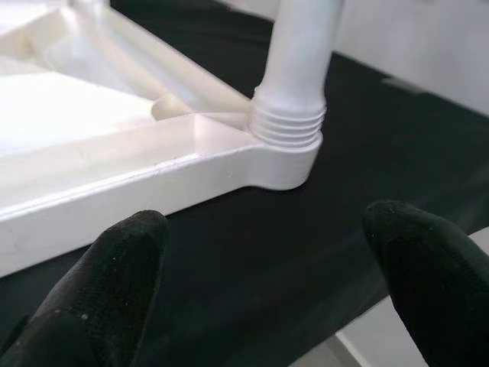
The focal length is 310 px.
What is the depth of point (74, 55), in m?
0.307
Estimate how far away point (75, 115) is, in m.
0.227
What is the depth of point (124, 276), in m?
0.069
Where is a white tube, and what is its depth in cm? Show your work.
Position in the image: (287, 102)
Edges: (266, 66), (325, 75)
Size in pixels = √((325 - 266)² + (75 - 66)²) = 60 px
Real size ≈ 3.8 cm
Distance = focal length · real size / size in pixels = 310 · 3.8 / 60 = 19.6 cm
